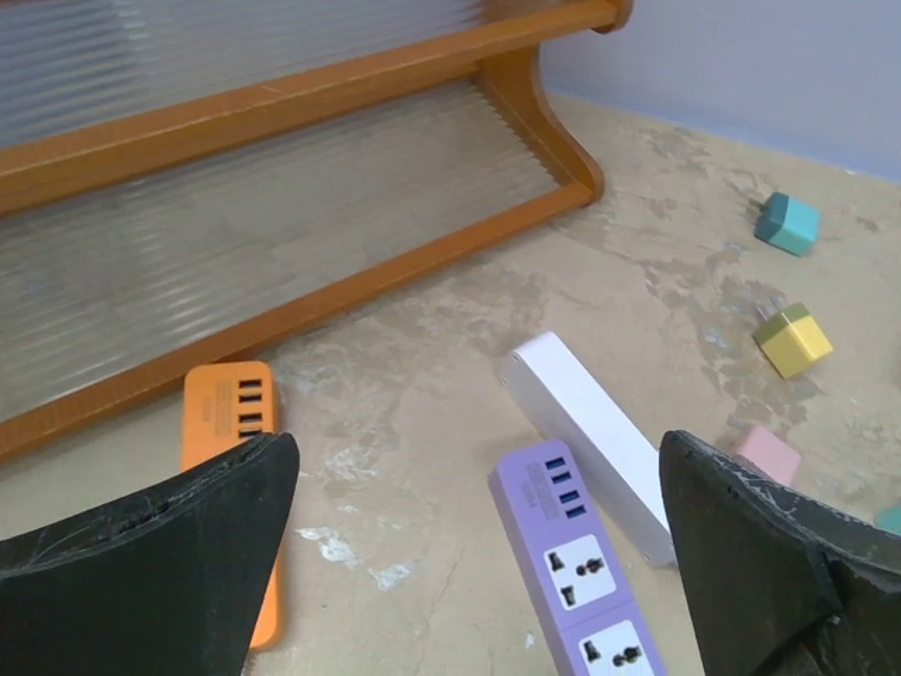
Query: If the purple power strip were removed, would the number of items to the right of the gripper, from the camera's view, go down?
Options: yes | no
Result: yes
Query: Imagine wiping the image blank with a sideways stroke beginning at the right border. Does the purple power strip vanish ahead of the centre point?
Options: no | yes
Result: yes
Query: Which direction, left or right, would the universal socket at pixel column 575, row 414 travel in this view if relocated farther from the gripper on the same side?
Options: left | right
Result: right
